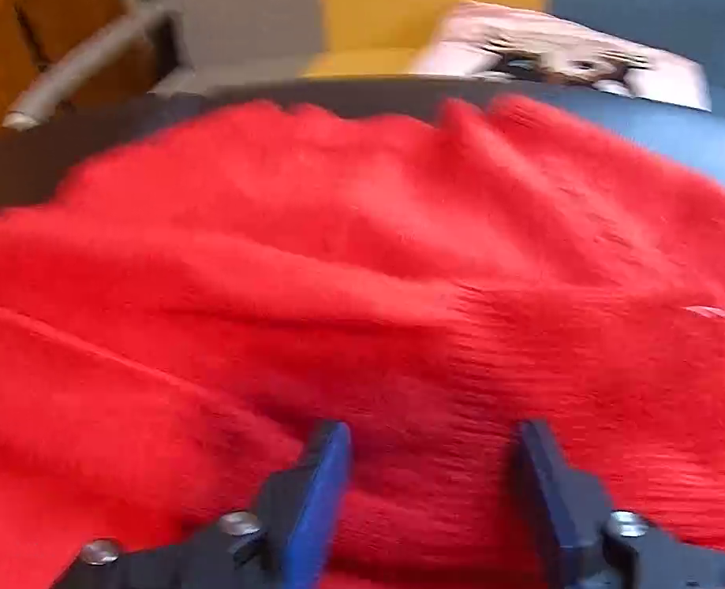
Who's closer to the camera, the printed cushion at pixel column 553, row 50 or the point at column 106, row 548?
the point at column 106, row 548
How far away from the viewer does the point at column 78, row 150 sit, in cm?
37.1 cm
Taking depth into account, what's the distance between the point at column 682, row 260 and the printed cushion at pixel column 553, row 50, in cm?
53.6 cm
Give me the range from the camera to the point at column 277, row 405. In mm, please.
128 mm
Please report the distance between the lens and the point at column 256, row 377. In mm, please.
131 mm
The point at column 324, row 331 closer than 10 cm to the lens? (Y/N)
N
